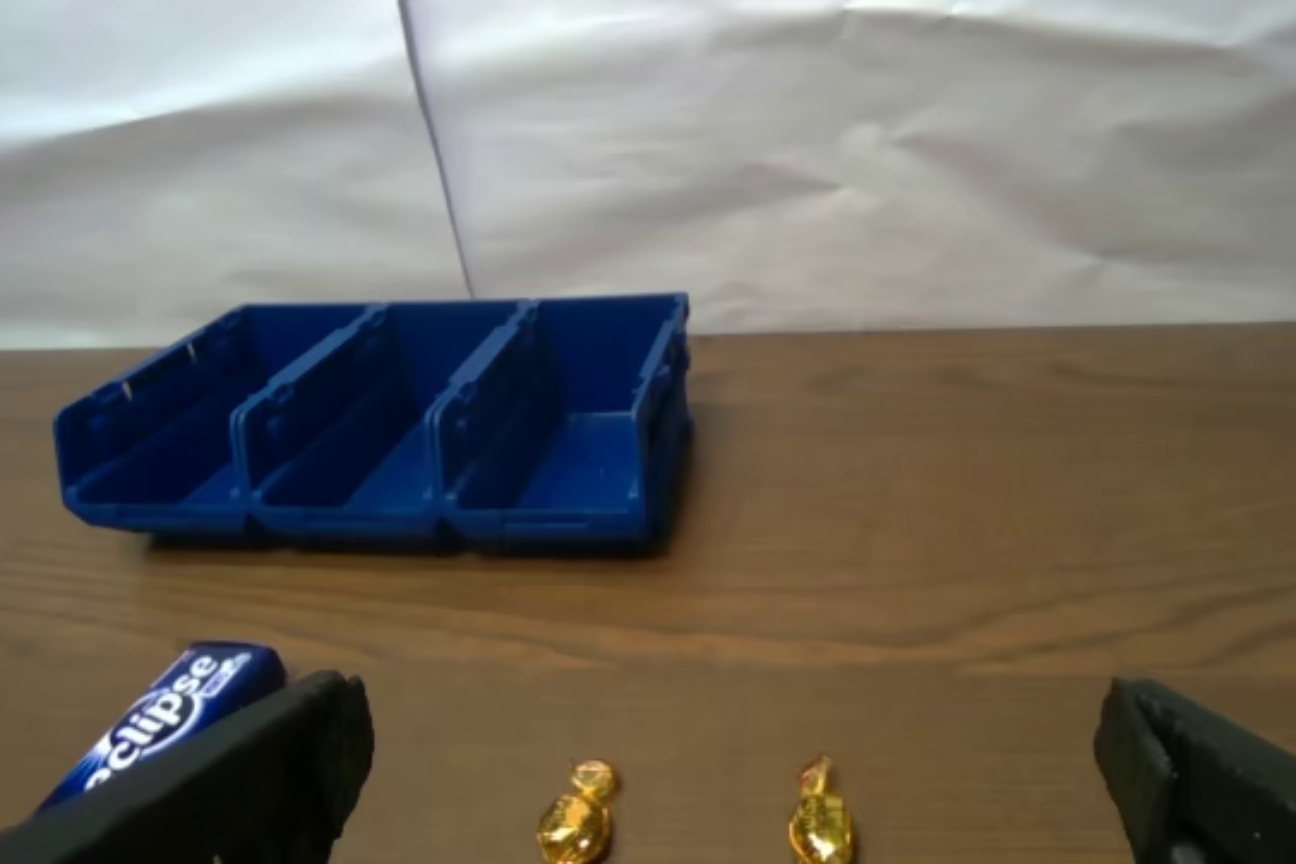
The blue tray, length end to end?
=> Looks like 312mm.
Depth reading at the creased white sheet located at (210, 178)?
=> 589mm or so.
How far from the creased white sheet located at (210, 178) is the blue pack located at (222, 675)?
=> About 455mm, straight-line.
